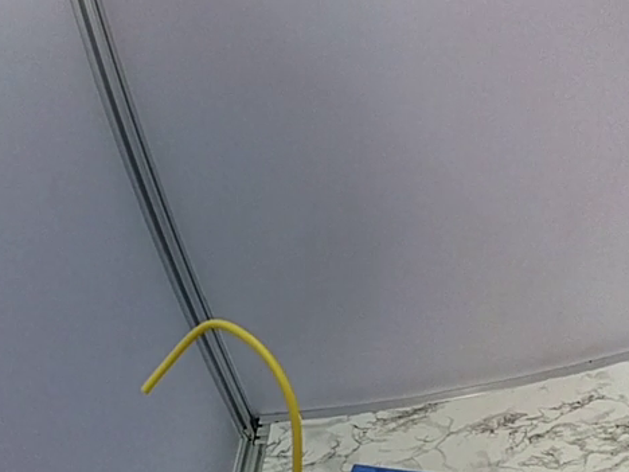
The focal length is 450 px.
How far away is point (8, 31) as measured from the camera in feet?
1.254

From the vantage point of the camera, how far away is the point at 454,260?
636mm

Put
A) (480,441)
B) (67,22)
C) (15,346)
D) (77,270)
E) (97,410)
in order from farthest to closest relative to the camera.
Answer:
(480,441) > (67,22) > (77,270) > (97,410) > (15,346)

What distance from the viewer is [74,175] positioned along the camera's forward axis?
1.563ft

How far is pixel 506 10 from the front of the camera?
490 millimetres

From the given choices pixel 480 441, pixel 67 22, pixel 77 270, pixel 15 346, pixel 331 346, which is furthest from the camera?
pixel 331 346

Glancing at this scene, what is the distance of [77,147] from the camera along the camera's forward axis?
1.598 ft

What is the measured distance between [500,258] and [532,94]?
0.785ft

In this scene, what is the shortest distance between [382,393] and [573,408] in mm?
329

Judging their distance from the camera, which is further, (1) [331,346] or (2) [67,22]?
(1) [331,346]

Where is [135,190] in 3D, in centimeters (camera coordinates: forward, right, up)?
(60.5, -25.2, 6.7)

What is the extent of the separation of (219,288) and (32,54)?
427 millimetres

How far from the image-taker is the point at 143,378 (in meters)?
0.528

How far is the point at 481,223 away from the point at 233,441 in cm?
55.0

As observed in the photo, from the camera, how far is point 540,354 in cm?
69.3

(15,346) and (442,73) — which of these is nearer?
(15,346)

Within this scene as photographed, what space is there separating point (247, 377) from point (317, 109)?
0.461m

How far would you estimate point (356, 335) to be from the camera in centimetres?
69.8

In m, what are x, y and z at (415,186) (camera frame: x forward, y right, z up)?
(0.596, 0.135, 0.067)

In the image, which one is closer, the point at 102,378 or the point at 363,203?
the point at 102,378

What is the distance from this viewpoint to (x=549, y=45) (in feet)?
1.646

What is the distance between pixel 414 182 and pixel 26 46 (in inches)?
20.10

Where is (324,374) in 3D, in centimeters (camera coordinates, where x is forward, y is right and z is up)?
(73.6, 1.8, -23.1)
